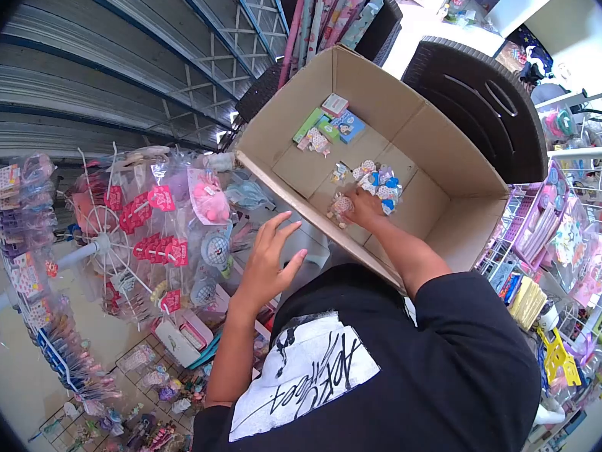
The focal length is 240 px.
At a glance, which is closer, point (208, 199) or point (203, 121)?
point (208, 199)

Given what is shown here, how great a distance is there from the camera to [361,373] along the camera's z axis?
0.193 metres

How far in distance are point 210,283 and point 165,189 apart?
22.0 centimetres

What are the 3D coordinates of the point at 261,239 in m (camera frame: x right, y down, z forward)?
(-0.067, 0.023, 0.399)

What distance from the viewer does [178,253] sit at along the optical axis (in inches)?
13.90

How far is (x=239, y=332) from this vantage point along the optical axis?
0.355m

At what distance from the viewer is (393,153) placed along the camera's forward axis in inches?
27.55

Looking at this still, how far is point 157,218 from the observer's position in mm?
353

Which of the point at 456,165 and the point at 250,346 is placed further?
the point at 456,165

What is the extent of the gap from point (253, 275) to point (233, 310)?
0.074 metres

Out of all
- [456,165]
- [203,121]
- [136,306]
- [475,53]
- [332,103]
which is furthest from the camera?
[203,121]

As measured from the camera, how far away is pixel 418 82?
413 millimetres

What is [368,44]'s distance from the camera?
47.2 centimetres

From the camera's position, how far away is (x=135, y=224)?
1.134 ft

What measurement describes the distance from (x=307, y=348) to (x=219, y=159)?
51.9 centimetres

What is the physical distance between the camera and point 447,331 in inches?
7.36

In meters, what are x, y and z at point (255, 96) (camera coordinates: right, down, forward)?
(-0.175, -0.480, 0.774)

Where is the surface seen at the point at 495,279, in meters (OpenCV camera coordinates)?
(0.421, 0.121, 0.373)

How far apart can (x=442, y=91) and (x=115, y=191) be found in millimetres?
738

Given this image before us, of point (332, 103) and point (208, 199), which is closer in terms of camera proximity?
point (208, 199)

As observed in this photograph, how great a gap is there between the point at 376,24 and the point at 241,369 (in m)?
0.802

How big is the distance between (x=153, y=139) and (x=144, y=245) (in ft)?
2.201

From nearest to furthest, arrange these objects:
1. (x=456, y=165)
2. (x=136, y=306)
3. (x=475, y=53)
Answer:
1. (x=475, y=53)
2. (x=136, y=306)
3. (x=456, y=165)
